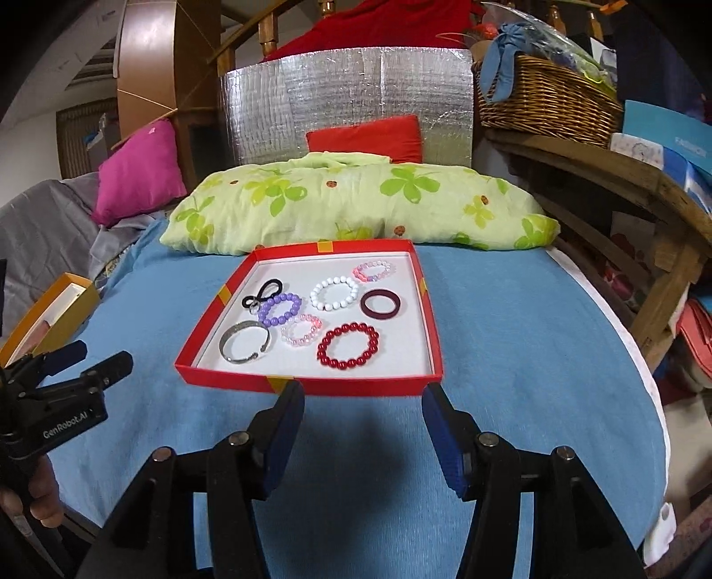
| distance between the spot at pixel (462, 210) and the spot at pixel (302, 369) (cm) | 37 |
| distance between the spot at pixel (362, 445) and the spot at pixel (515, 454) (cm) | 16 |
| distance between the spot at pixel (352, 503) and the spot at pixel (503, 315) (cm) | 28 |
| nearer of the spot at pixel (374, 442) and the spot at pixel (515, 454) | spot at pixel (515, 454) |
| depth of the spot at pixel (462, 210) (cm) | 43 |
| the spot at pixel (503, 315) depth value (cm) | 32 |
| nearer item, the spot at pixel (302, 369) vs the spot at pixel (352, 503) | spot at pixel (352, 503) |
